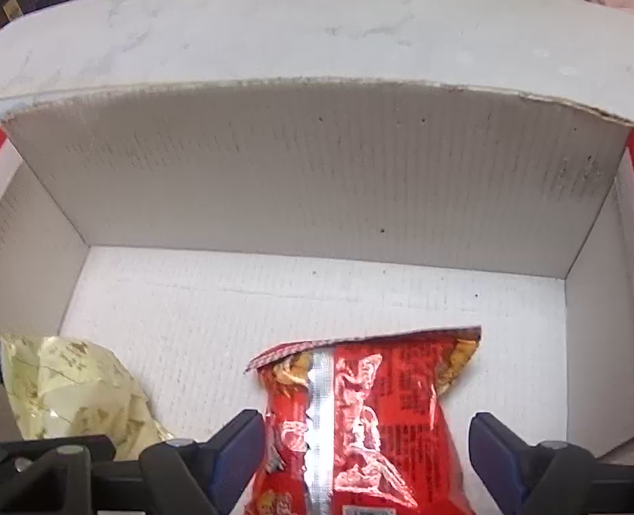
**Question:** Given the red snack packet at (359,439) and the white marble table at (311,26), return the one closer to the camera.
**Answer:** The red snack packet, by the look of it.

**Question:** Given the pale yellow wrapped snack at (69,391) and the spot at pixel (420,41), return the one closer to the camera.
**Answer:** The pale yellow wrapped snack at (69,391), by the look of it.

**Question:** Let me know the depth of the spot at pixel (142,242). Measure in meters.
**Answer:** 0.276 meters, roughly.

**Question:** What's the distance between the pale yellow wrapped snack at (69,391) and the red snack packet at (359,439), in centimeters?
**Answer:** I'd say 11.4 centimeters.

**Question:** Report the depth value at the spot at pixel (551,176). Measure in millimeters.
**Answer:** About 180 millimeters.

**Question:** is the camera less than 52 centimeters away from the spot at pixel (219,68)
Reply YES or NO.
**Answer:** YES

